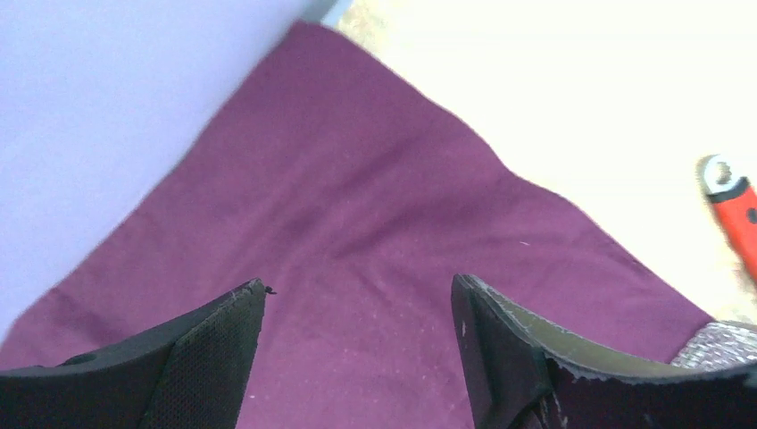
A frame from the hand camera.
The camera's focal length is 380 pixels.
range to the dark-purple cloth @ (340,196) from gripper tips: 14.5 centimetres.
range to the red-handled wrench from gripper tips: 34.0 centimetres.
